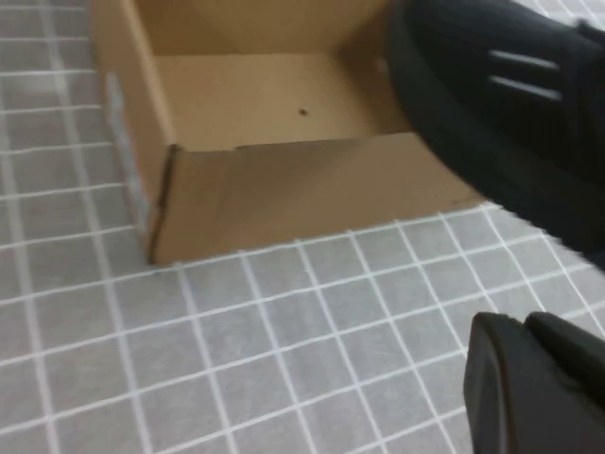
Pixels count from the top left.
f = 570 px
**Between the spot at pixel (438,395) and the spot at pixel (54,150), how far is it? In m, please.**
Just about 0.335m.

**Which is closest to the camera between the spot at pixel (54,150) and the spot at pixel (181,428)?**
That would be the spot at pixel (181,428).

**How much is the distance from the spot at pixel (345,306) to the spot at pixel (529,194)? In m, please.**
Looks like 0.242m.

